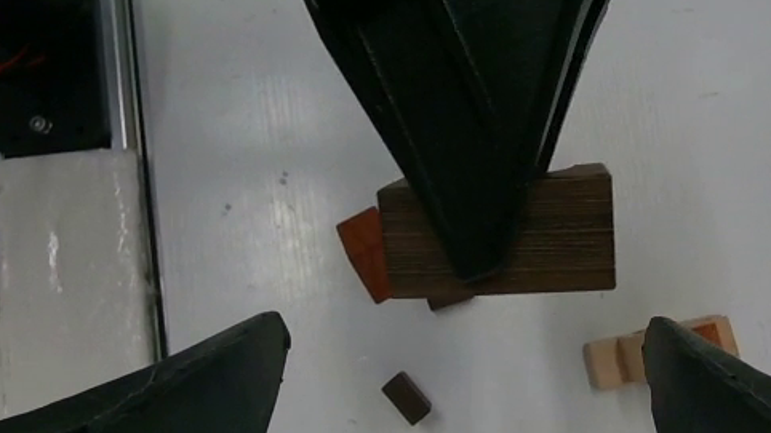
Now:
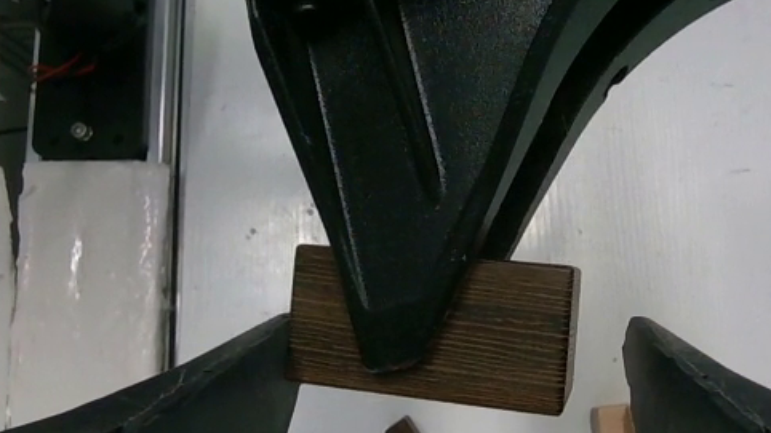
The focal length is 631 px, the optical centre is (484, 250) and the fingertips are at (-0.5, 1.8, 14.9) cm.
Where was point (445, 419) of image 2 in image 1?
[443, 367]
